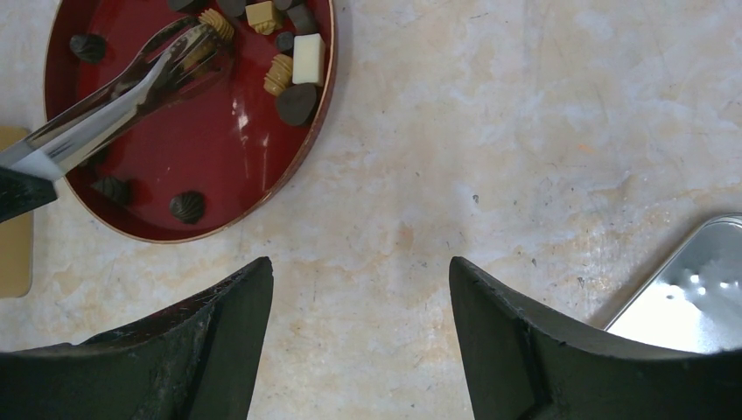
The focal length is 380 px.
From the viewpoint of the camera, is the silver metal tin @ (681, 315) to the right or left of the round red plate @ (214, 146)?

right

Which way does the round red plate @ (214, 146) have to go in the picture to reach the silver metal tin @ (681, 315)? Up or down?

down

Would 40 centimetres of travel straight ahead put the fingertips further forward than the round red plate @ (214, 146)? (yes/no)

yes

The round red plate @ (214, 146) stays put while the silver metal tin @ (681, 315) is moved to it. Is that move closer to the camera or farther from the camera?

farther

